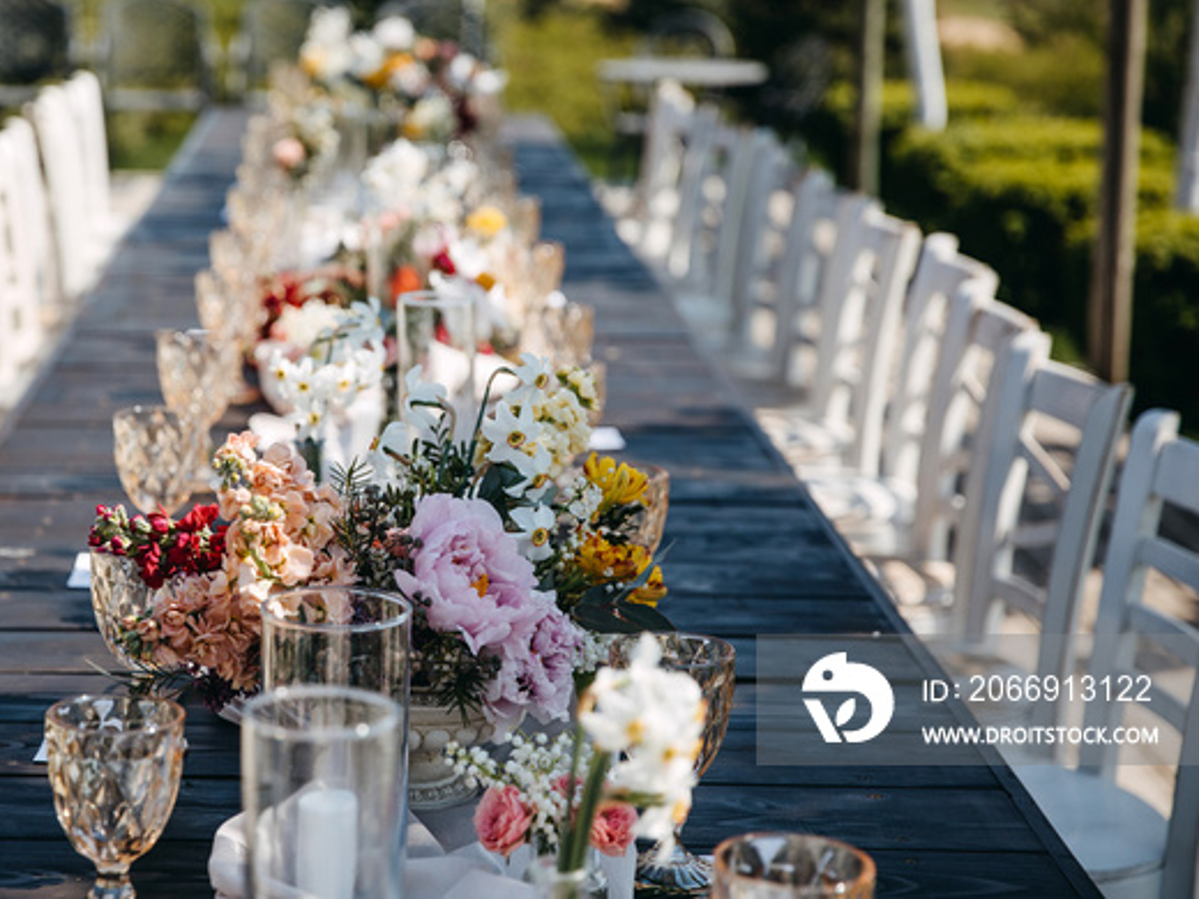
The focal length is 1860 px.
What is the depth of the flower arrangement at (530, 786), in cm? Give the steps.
Edges: (474, 816), (638, 816)
Real size: about 12.8 cm
Apparent size = 638 - 474 = 164 px
Distance = focal length * real size / apparent size = 1860 * 12.8 / 164 = 145.2 cm
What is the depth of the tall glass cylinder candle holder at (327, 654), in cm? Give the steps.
Edges: (261, 646), (410, 646)
Real size: about 11.5 cm
Apparent size = 410 - 261 = 149 px
Distance = focal length * real size / apparent size = 1860 * 11.5 / 149 = 143.6 cm
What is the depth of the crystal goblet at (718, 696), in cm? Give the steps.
Edges: (698, 635), (675, 892)
Real size: about 22.7 cm
Apparent size = sqrt((698 - 675)^2 + (892 - 635)^2) = 258 px
Distance = focal length * real size / apparent size = 1860 * 22.7 / 258 = 163.7 cm
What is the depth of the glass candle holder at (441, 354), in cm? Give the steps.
Edges: (457, 294), (458, 437)
Real size: about 18.0 cm
Apparent size = sqrt((458 - 457)^2 + (437 - 294)^2) = 143 px
Distance = focal length * real size / apparent size = 1860 * 18.0 / 143 = 234.1 cm
